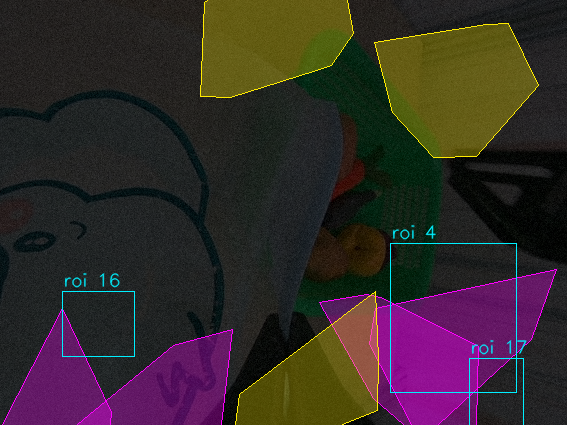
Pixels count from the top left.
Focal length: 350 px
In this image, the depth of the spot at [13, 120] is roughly 8.5 inches.
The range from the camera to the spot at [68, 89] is 9.5 inches.
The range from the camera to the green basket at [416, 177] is 22.1 inches.
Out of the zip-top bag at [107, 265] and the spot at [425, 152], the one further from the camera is the spot at [425, 152].
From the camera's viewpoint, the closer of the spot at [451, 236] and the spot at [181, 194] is the spot at [181, 194].
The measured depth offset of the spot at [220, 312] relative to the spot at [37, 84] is 4.2 inches.
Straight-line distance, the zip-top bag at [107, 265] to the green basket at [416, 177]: 18.6 inches.
